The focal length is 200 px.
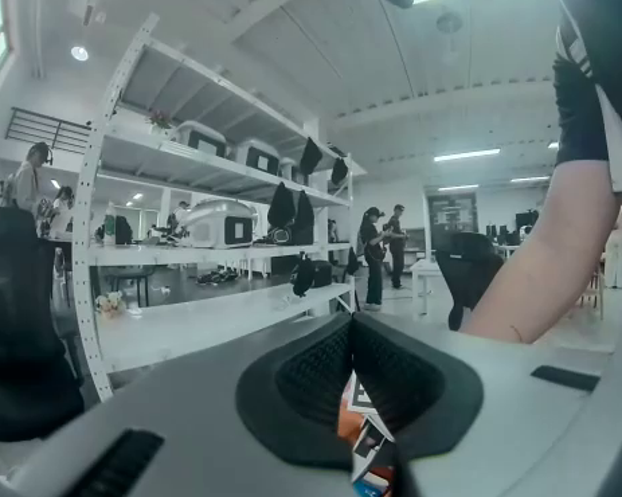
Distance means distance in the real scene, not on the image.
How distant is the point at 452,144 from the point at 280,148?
360.3cm

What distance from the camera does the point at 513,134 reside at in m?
2.266

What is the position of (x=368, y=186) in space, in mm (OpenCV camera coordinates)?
(1569, -1709, 5216)

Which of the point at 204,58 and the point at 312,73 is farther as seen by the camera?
the point at 312,73

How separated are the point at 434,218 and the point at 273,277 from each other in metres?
4.546

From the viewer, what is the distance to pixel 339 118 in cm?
272.2

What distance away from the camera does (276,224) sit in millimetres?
1188

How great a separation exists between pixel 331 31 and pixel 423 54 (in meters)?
1.001

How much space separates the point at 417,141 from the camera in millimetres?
3196

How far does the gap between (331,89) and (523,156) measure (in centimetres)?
494.4

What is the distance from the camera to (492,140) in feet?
8.661

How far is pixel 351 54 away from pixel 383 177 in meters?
3.882

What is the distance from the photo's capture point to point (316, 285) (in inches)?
77.91

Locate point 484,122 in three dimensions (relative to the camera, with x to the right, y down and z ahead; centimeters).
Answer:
(281.3, -200.8, 218.1)

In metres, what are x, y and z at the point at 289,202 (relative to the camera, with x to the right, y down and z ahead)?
(-0.130, -0.269, 1.175)

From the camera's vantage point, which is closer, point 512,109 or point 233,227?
point 233,227

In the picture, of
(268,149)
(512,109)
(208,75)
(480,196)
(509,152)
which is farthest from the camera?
(480,196)

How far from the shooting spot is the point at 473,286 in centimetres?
96.1

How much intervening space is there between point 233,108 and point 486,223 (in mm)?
6480

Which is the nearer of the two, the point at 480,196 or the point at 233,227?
the point at 233,227

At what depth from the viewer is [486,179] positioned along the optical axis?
3955 millimetres

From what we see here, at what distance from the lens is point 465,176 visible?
416.3cm

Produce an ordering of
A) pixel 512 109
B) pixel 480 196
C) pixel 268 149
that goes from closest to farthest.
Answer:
pixel 268 149 < pixel 512 109 < pixel 480 196
